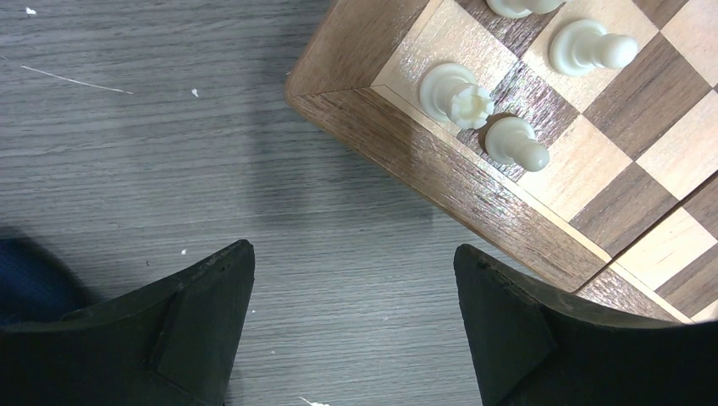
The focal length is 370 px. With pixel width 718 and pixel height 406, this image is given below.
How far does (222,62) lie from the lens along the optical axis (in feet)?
0.43

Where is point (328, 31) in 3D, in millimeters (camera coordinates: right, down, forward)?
(-9, -51, 107)

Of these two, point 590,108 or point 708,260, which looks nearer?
point 590,108

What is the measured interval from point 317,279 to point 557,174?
11.3 centimetres

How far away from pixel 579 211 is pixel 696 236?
0.175 ft

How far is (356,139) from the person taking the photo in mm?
122

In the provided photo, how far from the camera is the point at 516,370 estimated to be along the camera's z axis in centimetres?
9.0

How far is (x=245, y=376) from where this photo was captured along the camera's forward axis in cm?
20.6

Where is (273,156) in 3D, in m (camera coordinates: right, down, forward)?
(-0.035, -0.020, 0.149)

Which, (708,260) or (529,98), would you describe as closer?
(529,98)

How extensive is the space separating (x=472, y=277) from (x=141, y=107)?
13.7cm

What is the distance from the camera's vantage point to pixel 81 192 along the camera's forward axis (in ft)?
0.50

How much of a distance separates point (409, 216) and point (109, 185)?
0.420ft

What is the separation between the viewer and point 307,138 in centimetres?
14.7

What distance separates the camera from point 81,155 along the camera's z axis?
0.14 meters

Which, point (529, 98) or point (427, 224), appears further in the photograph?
point (427, 224)

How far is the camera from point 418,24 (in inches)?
4.21

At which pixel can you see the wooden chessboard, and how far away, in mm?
(439, 182), 130 mm
